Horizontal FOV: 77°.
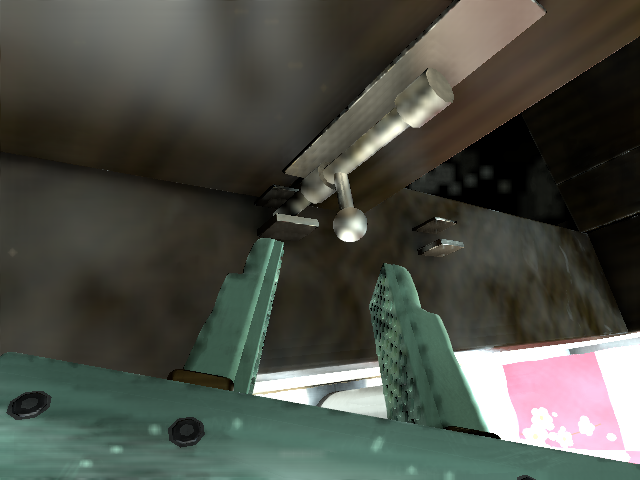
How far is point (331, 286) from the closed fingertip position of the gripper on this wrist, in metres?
0.063

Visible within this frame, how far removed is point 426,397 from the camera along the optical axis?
0.295 ft

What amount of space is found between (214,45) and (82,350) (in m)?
0.109

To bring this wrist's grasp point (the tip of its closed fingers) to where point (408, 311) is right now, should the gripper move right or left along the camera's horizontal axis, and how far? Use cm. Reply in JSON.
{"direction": "right", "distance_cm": 2.3}

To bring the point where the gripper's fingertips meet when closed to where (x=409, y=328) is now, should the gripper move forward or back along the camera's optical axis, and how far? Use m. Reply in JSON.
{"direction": "back", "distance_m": 0.039}

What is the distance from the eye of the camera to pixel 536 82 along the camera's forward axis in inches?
5.93

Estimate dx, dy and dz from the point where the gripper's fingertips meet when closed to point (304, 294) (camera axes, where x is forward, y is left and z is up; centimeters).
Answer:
(5.0, 1.1, -1.4)

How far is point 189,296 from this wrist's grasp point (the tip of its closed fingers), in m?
0.060

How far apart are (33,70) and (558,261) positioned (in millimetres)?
429

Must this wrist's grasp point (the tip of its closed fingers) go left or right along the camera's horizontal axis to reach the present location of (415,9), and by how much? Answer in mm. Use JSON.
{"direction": "right", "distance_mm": 24}

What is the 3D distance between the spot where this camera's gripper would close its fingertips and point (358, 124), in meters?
0.059

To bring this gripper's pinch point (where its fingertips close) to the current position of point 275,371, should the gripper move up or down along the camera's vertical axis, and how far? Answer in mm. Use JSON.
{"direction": "down", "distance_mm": 45}

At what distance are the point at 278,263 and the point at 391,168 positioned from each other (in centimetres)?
9.0

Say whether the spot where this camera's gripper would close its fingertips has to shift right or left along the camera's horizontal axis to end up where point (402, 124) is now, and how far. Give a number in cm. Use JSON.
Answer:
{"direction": "right", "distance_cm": 2.6}

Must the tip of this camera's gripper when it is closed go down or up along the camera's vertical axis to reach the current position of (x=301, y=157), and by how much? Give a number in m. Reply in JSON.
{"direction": "up", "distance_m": 0.048}

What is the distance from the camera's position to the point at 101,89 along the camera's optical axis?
0.123 meters

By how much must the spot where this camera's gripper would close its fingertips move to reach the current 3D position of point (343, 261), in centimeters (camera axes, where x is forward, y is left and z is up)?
(7.4, -1.0, 0.1)

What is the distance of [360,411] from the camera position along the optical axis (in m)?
1.042

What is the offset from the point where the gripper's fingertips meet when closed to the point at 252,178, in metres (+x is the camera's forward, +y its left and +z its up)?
(0.032, 0.034, 0.041)

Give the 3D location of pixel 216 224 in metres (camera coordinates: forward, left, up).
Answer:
(0.188, 0.048, 0.007)
